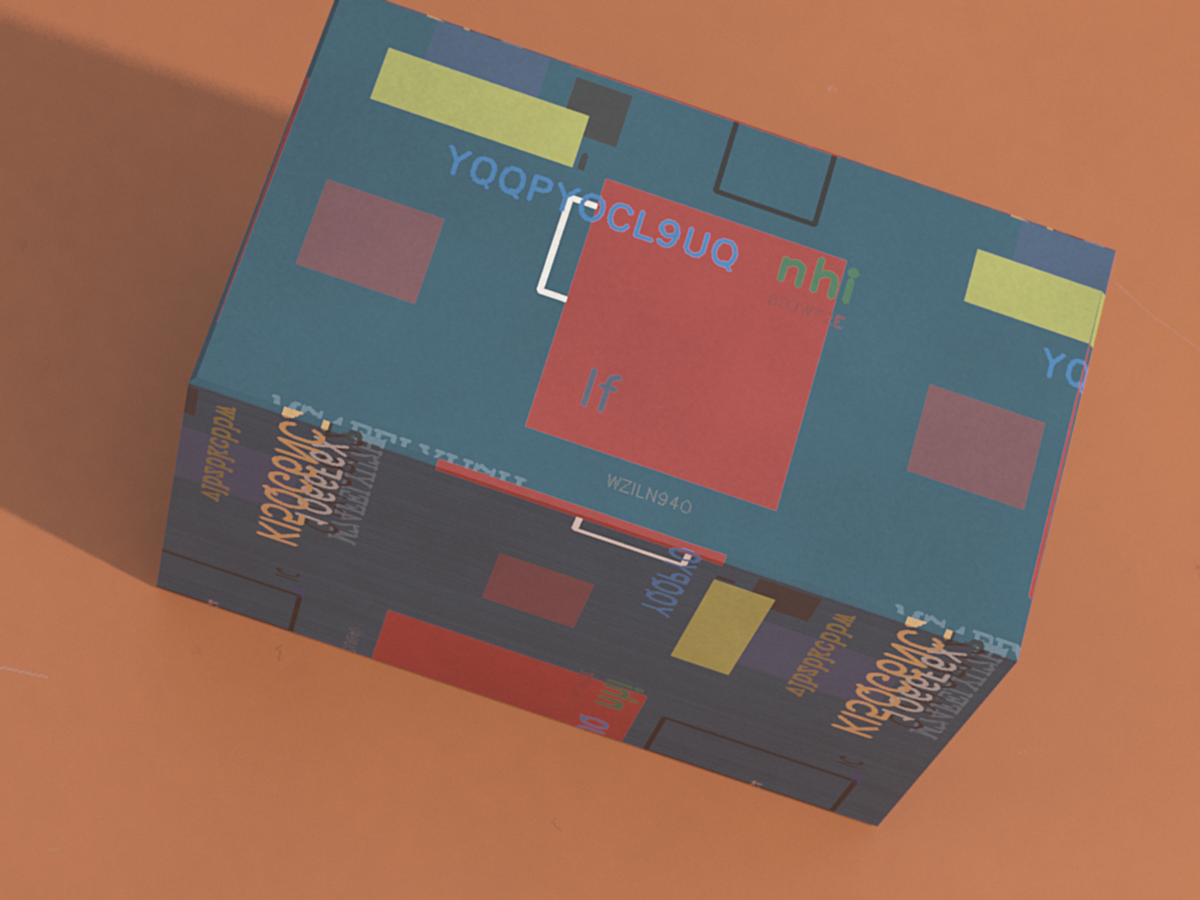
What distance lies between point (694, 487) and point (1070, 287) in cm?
6.6

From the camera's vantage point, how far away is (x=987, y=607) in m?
0.446

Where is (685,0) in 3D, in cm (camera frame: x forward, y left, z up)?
(56.8, -1.5, 7.8)

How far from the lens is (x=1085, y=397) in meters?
0.551

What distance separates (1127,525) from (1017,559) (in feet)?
0.318

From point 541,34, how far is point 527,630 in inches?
4.94

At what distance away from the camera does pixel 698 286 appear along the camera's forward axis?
45.8 centimetres

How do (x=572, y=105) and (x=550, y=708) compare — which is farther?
(x=550, y=708)

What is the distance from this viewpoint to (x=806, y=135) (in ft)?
1.843

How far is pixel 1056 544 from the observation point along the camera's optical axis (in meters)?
0.538

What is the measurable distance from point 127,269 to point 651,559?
124 mm

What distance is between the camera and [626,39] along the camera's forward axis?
22.17 inches

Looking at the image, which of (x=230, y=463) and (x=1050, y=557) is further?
(x=1050, y=557)

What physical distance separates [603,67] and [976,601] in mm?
151

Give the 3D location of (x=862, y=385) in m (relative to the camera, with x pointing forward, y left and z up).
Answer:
(0.457, -0.037, 0.009)

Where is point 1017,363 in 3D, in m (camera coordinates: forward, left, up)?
(0.463, -0.059, 0.012)

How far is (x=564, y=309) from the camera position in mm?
453

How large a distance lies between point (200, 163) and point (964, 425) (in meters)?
0.149

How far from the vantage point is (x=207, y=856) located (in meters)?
0.491

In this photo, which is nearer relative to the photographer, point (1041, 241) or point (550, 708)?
point (1041, 241)

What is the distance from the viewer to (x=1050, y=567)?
53.6cm
